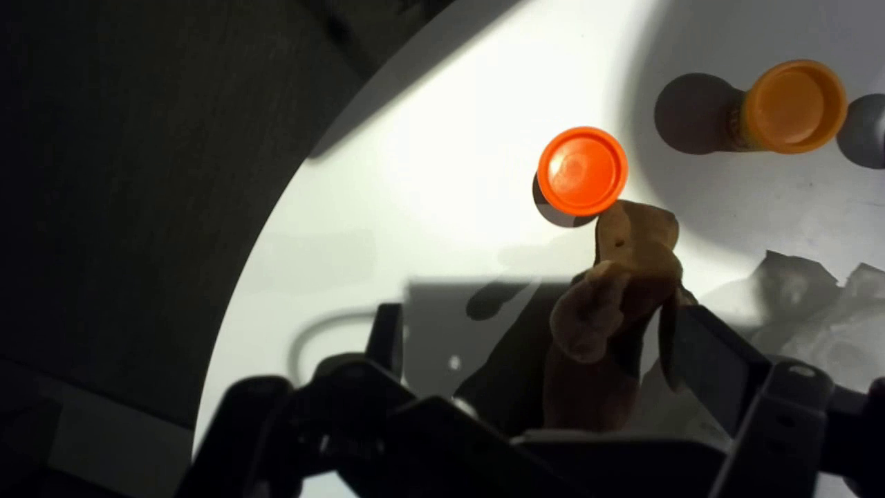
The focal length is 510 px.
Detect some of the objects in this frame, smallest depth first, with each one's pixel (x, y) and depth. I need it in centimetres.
- brown clay figure: [598, 326]; 27.3 cm
- orange lid container: [796, 106]; 28.2 cm
- orange lid container: [582, 171]; 29.6 cm

